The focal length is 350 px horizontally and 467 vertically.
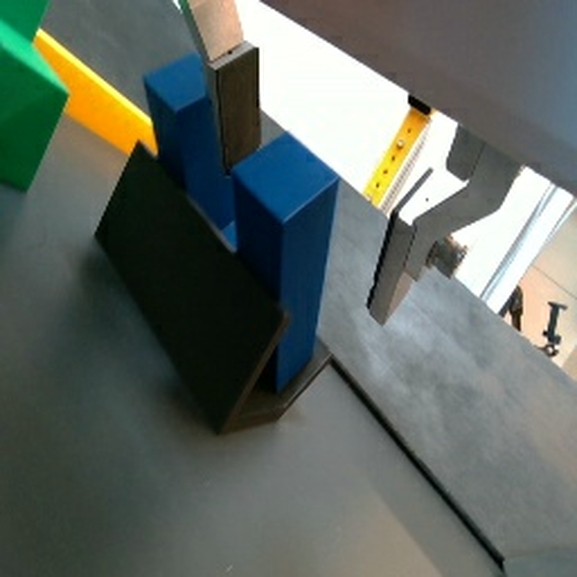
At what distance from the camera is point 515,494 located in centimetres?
31.4

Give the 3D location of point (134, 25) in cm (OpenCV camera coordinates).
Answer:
(-20.7, -27.9, 49.0)

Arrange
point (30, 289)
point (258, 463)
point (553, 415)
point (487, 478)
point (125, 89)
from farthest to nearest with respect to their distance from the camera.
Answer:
1. point (125, 89)
2. point (553, 415)
3. point (487, 478)
4. point (258, 463)
5. point (30, 289)

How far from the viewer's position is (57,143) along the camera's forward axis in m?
0.265

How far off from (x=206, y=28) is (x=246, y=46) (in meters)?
0.017

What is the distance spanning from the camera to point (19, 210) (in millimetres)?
163

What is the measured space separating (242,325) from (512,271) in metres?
0.461

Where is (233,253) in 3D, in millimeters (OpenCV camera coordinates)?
(-21, -12, 156)

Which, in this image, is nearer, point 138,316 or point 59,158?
point 138,316

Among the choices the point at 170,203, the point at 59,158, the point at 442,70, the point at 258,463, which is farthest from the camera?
the point at 59,158

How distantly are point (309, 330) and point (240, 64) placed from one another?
0.101 meters

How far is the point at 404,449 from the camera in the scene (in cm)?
33.1

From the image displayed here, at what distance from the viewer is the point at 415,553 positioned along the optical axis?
7.79 inches

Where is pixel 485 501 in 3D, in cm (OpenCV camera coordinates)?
(18.1, 14.0, 30.9)

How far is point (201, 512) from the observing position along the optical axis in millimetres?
113

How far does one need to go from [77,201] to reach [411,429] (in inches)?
12.28

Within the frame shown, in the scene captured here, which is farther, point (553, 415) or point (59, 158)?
point (553, 415)

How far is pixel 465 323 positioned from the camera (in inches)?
16.01

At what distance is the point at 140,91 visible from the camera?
0.498 meters

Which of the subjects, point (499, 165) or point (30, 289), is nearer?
point (499, 165)

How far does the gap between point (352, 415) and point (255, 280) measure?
0.187 metres

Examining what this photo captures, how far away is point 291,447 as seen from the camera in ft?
0.611

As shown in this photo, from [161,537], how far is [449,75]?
4.27 inches
